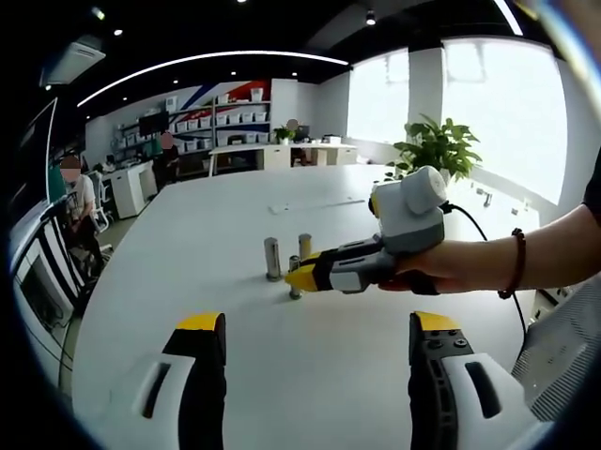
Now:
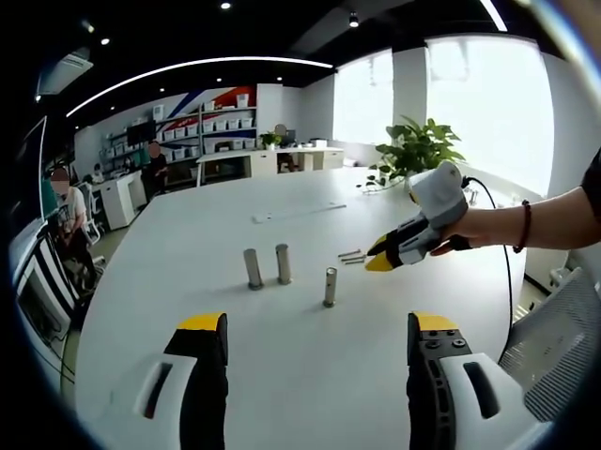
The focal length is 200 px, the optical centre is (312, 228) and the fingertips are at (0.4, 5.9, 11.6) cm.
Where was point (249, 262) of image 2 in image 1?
[268, 252]
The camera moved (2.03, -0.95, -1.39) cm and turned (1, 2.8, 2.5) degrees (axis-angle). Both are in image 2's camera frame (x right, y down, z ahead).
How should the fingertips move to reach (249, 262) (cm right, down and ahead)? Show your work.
Same point in image 1: (268, 252)
Lens distortion: too large to triangulate
Depth by eye ≈ 27.4 cm
Right of the camera ≈ -9.1 cm
Down from the camera ≈ 4.8 cm
From the fingertips = (right, down, depth) - fingertips = (-9.1, 4.8, 27.4) - (0.4, 5.9, 11.6) = (-9.5, -1.1, 15.8) cm
Would closing now pinch that exact spot? no
